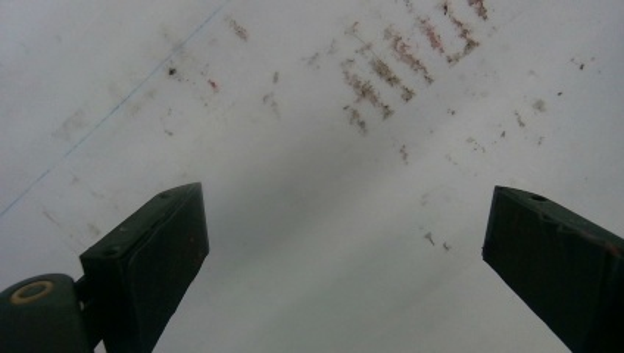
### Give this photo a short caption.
Open gripper above a stained surface

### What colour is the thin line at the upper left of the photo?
The thin line is blue.

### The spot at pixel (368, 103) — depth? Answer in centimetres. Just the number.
14.0

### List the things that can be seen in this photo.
There are two dark gripper jaws, a pale surface, a thin line across its upper left, and scattered brown and reddish marks.

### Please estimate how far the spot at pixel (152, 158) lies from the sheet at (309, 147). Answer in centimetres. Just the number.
7.0

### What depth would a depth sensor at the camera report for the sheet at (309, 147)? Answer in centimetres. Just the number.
14.3

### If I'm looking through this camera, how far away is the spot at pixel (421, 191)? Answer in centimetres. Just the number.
15.2

